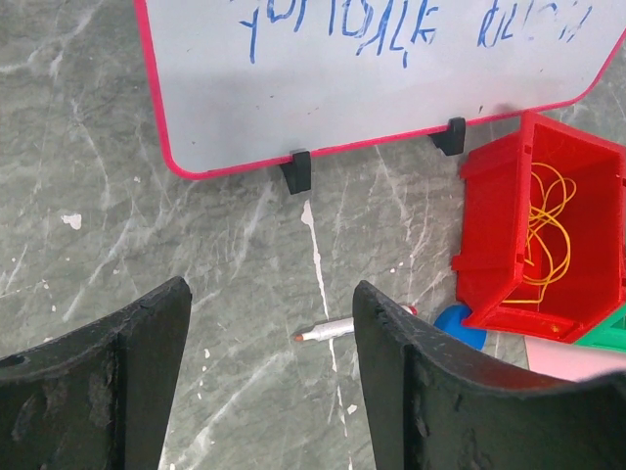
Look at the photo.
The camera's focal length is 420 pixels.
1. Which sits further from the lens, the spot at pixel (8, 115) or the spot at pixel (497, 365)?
The spot at pixel (8, 115).
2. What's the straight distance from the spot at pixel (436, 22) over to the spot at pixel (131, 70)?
~0.228 m.
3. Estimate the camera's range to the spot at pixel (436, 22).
~0.299 m.
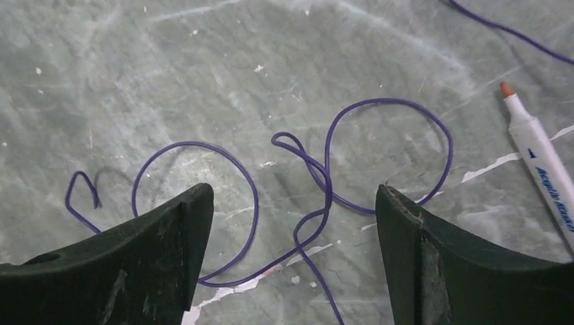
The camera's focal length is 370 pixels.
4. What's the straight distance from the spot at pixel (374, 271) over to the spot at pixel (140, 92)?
~0.148 m.
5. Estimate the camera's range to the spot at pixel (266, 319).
~0.187 m.
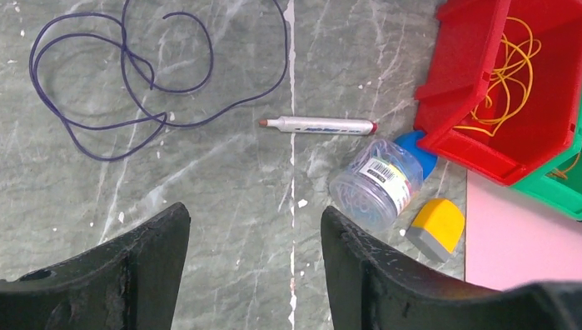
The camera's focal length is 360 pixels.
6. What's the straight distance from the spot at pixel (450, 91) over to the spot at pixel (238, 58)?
~0.182 m.
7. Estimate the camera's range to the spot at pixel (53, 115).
~0.236 m.
